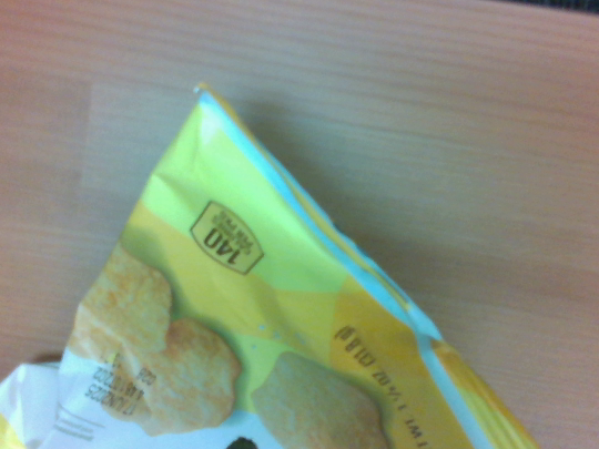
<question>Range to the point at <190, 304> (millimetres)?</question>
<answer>159</answer>
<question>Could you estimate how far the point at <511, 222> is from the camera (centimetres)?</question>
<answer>17</answer>
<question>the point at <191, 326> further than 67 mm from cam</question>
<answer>Yes</answer>
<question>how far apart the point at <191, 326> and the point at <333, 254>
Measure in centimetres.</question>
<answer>4</answer>
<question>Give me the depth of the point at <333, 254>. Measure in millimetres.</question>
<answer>144</answer>
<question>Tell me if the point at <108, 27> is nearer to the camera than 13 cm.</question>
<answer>No</answer>
